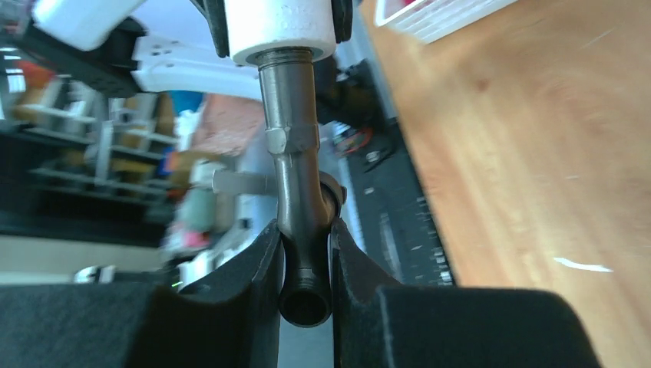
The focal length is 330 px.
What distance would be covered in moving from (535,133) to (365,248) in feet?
0.835

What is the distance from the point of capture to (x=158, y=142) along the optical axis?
13.377 ft

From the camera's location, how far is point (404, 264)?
1.332ft

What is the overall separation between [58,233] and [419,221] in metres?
4.434

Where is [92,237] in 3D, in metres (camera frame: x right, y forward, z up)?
(-2.636, 3.746, -0.631)

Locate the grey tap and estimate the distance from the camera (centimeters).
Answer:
(299, 176), 11.5 centimeters

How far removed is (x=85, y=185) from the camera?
3.995m

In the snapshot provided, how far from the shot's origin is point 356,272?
8.4cm

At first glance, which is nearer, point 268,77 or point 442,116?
point 268,77

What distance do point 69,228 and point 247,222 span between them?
390.6 centimetres

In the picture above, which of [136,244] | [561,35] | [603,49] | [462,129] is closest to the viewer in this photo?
[603,49]

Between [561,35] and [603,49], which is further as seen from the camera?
[561,35]

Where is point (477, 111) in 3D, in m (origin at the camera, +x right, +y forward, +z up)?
(0.173, 0.368, 0.079)

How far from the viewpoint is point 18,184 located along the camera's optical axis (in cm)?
354.7

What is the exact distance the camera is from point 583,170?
0.272 metres

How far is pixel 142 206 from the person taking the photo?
4346 millimetres

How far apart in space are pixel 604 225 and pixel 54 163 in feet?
15.655

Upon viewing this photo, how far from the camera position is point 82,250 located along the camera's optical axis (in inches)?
141.57
